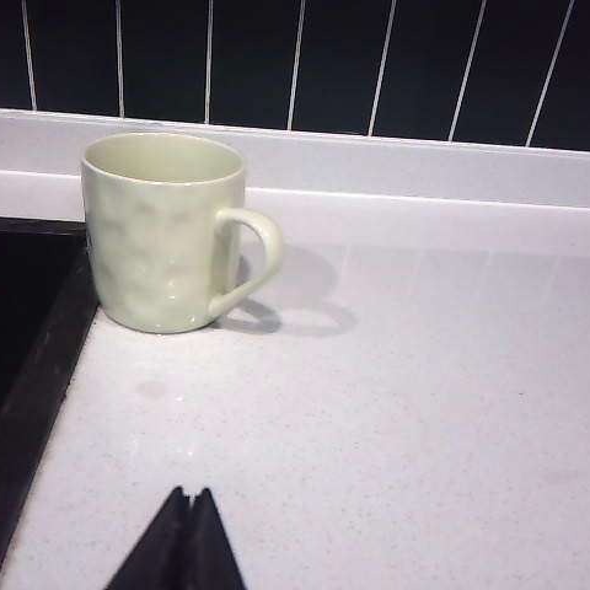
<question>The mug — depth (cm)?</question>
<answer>26.8 cm.</answer>
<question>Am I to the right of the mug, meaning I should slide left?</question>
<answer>Yep.</answer>
